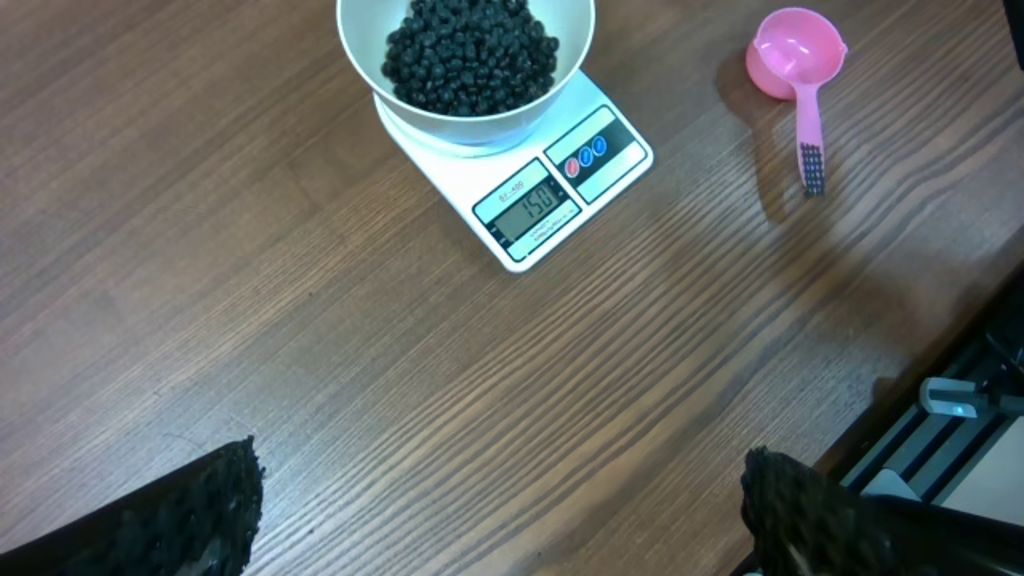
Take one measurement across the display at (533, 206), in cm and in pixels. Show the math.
True size ≈ 5.1 cm
Endpoints: (501, 233), (552, 192)
Size in pixels = √((552 − 501)² + (233 − 192)²) = 65 px
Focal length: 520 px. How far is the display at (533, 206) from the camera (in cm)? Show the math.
Depth = focal length × true size ÷ size in pixels = 520 × 5.1 ÷ 65 = 40.8 cm
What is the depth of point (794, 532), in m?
0.084
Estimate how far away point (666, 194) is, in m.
0.424
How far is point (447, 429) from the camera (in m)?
0.377
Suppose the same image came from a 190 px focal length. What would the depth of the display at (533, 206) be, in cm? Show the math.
Depth = focal length × true size ÷ size in pixels = 190 × 5.1 ÷ 65 = 14.9 cm
